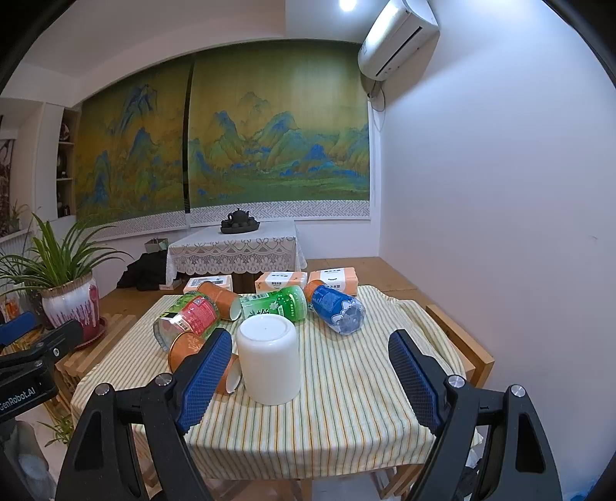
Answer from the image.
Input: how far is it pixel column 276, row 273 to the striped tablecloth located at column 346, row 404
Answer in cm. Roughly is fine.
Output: 38 centimeters
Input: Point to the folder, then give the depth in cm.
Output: not in view
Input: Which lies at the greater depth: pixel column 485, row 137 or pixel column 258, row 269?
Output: pixel column 258, row 269
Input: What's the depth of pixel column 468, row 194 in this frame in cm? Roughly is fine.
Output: 81 centimeters
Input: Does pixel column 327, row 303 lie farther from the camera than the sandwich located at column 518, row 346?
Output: not in frame
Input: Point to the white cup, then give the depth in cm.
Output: column 269, row 360, 23 centimeters
